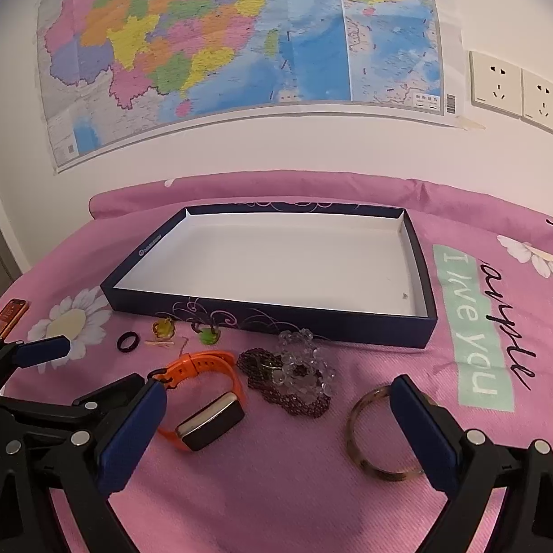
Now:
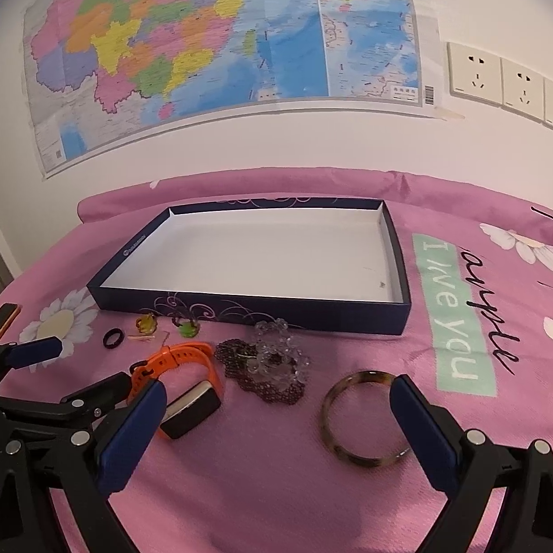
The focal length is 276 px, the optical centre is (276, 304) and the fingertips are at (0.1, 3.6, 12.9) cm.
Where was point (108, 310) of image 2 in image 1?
[123, 312]
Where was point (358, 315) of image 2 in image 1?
[383, 327]
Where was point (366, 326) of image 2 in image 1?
[390, 339]
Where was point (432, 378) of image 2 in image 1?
[455, 393]
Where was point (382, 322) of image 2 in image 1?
[405, 335]
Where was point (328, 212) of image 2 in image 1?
[349, 218]
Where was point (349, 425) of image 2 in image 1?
[375, 440]
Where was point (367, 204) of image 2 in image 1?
[389, 213]
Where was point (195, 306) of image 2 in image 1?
[216, 312]
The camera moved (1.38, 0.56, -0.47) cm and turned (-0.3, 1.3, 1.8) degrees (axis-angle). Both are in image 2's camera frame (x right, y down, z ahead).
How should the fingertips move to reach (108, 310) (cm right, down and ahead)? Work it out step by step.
Same point in image 1: (123, 312)
Lens distortion: too large to triangulate
Depth by eye ~ 24.8 cm
Right of the camera ~ -17.4 cm
Down from the camera ~ 0.7 cm
Offset = (right, down, depth) - fingertips = (-17.4, 0.7, 24.8) - (0.1, 3.6, 12.9) = (-17.5, -2.9, 11.9) cm
Between the fingers? no
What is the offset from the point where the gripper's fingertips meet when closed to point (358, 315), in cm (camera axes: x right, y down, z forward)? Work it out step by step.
Same point in image 1: (383, 327)
Lens distortion: too large to triangulate
Depth by eye ~ 17.6 cm
Right of the camera ~ 5.4 cm
Down from the camera ~ 0.7 cm
Offset = (right, down, depth) - fingertips = (5.4, 0.7, 17.6) - (0.1, 3.6, 12.9) = (5.3, -2.9, 4.7) cm
Between the fingers? no
